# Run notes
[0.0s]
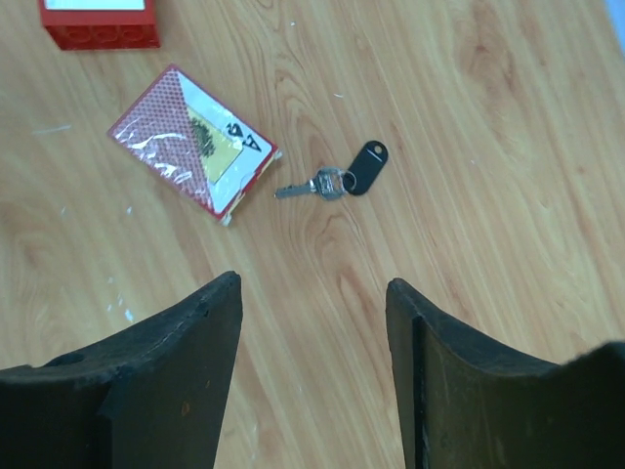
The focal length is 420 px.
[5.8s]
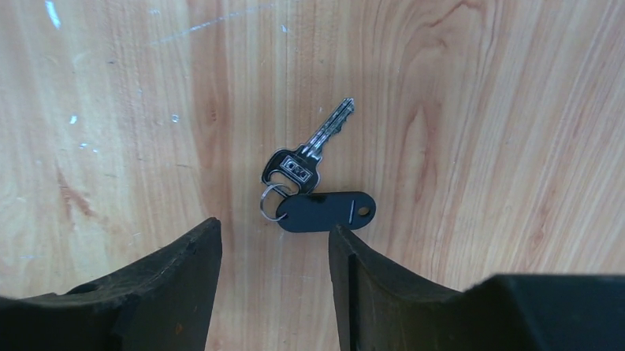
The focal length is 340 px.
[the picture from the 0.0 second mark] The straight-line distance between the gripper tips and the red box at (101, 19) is 0.227 m.
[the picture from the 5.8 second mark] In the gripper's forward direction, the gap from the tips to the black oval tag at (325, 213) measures 0.012 m.
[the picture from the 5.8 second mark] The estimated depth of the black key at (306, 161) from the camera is 0.154 m.
